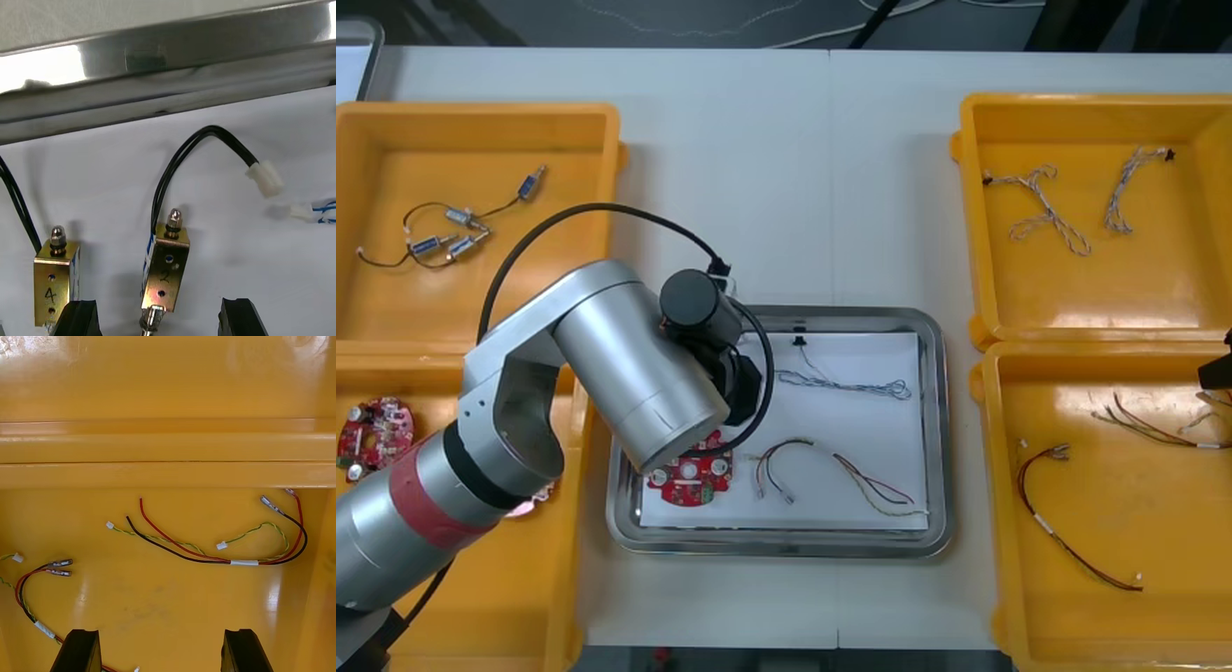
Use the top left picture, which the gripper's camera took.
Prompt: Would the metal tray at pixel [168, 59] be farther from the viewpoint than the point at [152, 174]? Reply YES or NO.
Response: NO.

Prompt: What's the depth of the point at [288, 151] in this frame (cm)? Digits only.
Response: 11.2

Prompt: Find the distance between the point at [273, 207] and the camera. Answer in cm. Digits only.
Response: 11.6

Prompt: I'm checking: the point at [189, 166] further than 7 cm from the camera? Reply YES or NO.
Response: YES.

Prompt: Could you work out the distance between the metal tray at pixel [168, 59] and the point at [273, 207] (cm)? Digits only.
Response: 7.7

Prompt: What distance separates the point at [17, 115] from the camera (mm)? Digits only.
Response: 84

